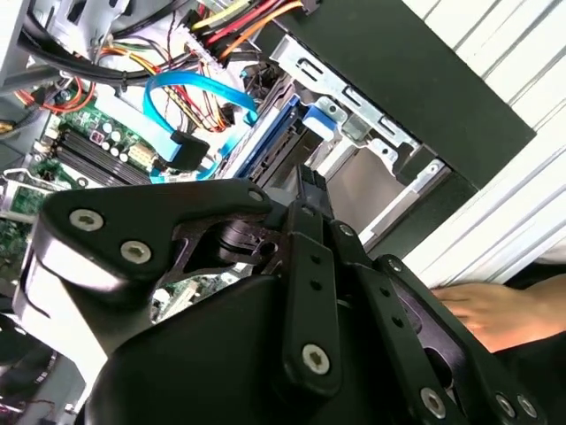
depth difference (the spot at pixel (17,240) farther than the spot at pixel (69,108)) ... 0.086 meters
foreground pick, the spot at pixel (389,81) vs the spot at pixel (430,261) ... The spot at pixel (389,81)
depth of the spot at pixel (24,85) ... 0.241 meters
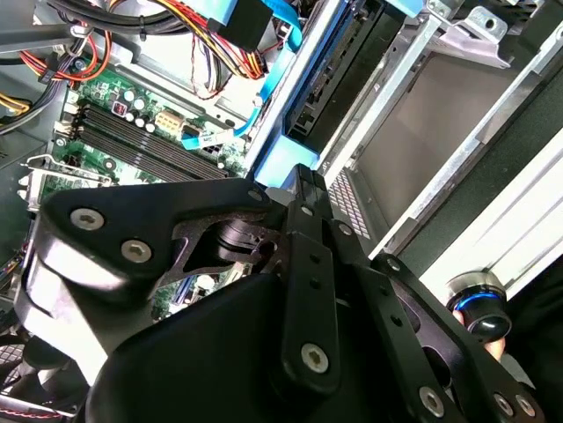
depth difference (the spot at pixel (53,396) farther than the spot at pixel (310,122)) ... 0.113 meters
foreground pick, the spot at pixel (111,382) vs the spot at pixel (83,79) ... The spot at pixel (111,382)
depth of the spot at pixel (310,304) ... 0.077 meters
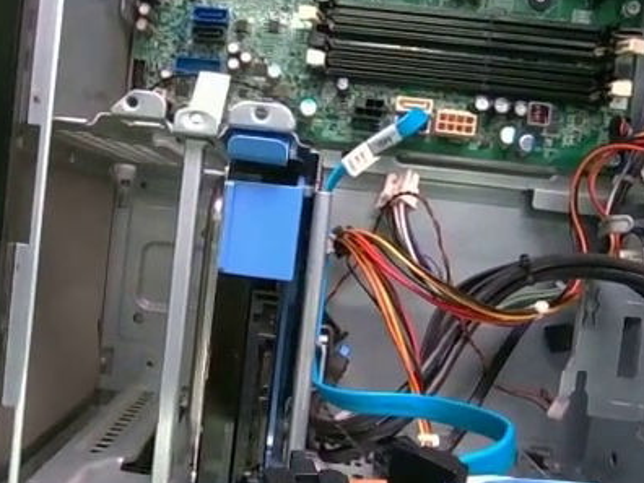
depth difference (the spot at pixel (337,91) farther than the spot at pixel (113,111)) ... 0.140 meters
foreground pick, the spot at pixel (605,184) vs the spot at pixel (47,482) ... The spot at pixel (47,482)
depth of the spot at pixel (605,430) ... 0.319 meters
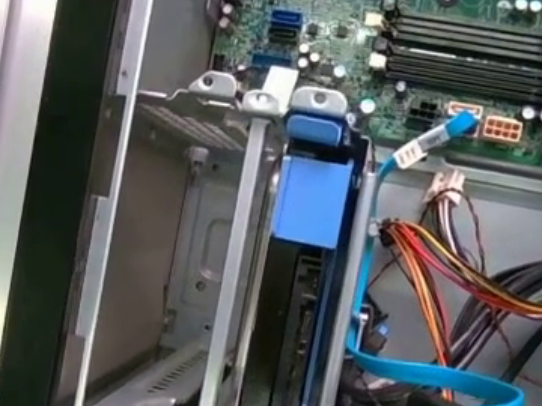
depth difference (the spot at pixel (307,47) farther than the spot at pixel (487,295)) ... 0.064 meters
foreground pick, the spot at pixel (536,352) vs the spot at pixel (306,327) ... The spot at pixel (306,327)
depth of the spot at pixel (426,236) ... 0.282 meters
